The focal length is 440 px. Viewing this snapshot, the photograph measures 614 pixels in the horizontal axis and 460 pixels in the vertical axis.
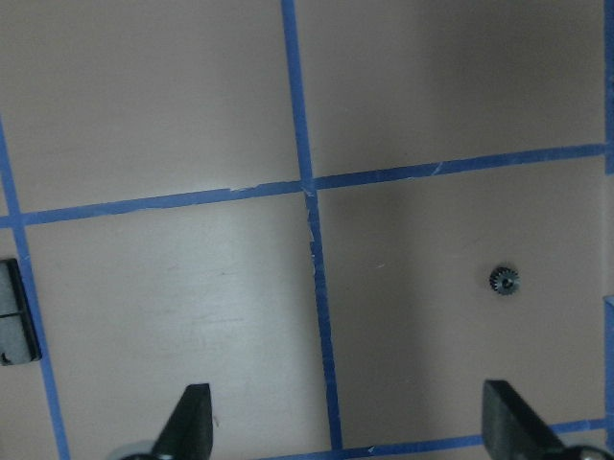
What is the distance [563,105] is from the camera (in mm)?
349

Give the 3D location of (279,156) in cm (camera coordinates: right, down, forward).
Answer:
(-2.4, -6.0, 35.6)

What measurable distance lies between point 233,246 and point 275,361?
0.107 meters

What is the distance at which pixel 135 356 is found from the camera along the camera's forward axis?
0.383 metres

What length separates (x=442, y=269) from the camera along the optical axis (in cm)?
37.1

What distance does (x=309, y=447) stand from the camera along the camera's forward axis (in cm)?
39.6

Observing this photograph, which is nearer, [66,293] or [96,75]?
[96,75]

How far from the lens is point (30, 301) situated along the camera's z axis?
37.3 cm

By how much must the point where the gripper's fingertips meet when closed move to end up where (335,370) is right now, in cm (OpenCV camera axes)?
(1.0, 6.3, 22.5)

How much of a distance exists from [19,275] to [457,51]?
0.396 m

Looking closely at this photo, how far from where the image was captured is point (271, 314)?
14.84 inches

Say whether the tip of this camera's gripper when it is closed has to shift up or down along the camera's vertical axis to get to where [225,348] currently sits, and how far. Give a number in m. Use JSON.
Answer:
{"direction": "down", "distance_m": 0.043}

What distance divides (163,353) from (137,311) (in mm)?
42

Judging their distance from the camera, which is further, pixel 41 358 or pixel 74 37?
pixel 41 358

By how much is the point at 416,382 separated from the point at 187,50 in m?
0.333

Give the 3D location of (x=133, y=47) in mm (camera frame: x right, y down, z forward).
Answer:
(-136, -143, 343)

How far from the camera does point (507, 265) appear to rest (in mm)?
370

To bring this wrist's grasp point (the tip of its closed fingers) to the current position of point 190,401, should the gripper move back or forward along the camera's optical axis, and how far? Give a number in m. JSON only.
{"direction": "back", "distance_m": 0.029}

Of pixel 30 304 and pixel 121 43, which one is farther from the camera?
pixel 30 304

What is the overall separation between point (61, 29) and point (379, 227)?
292 mm

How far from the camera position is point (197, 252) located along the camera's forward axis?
1.208 feet

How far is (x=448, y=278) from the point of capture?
0.372 m

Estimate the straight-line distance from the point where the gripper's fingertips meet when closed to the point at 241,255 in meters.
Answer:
0.223

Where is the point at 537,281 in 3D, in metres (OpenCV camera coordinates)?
(0.191, 0.041, 0.372)

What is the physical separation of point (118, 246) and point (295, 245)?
14.6 cm
